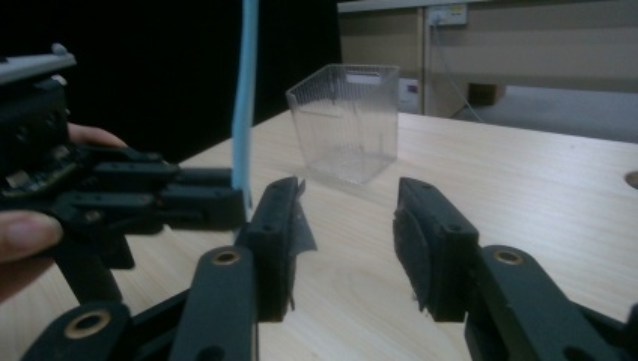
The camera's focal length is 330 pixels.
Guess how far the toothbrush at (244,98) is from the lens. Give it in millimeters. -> 147
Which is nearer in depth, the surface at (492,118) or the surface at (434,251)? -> surface at (434,251)
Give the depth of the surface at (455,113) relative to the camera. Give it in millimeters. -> 2136
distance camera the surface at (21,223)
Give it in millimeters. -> 135
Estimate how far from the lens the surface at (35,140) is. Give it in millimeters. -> 165
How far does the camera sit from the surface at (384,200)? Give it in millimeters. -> 359
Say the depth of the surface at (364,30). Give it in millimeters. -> 1836
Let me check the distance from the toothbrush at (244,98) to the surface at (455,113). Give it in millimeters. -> 2231
